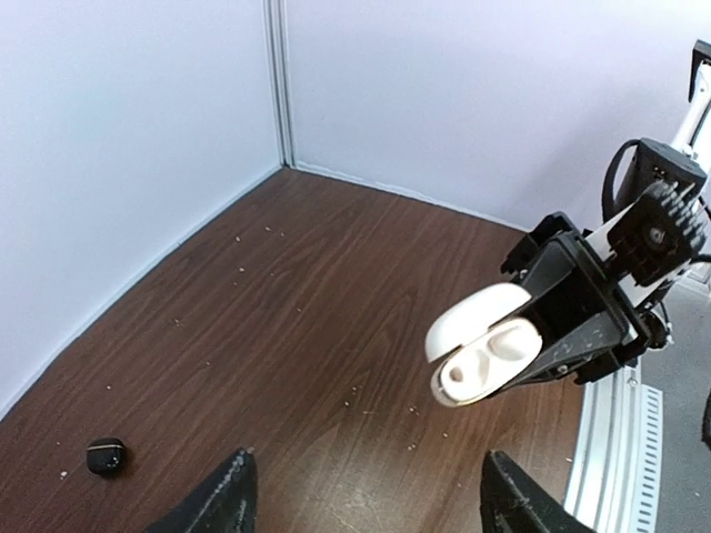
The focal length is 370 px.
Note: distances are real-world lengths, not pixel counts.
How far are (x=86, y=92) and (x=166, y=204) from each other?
0.853ft

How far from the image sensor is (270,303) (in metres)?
0.535

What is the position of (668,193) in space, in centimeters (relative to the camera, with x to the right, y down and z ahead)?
(12.6, -3.5, 11.8)

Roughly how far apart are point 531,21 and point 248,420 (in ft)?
2.346

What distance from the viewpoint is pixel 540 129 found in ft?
1.913

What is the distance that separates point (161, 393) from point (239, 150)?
534 mm

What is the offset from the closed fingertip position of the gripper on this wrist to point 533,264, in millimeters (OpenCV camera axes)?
(88, -60, 91)

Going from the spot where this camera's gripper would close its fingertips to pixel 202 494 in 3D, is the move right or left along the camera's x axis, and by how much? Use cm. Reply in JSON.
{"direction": "left", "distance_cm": 3.6}

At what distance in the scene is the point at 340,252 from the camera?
2.025 feet

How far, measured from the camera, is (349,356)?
0.469 m

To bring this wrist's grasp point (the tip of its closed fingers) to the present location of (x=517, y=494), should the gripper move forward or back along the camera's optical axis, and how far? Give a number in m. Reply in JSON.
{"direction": "back", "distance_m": 0.024}

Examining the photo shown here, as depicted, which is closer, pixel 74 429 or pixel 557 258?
pixel 557 258

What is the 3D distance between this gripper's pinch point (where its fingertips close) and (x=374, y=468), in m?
0.308

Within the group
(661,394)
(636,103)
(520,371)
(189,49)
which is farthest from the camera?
(189,49)

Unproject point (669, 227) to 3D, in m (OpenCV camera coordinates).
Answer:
(0.126, -0.021, 0.119)

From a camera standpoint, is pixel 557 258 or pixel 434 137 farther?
pixel 434 137

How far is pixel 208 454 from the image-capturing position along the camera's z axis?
36.5cm

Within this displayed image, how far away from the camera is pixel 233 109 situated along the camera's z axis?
0.686m

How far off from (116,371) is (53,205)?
0.261 meters

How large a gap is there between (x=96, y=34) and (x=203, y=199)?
15.33 inches

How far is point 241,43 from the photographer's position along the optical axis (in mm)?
630

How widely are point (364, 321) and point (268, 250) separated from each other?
0.226 metres

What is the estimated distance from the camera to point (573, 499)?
317mm

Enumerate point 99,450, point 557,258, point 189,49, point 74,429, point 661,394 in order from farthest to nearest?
point 189,49 → point 661,394 → point 74,429 → point 99,450 → point 557,258

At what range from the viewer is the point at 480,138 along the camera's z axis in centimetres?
65.1

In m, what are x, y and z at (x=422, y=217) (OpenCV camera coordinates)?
(0.108, -0.114, 0.693)

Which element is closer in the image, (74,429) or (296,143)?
(74,429)
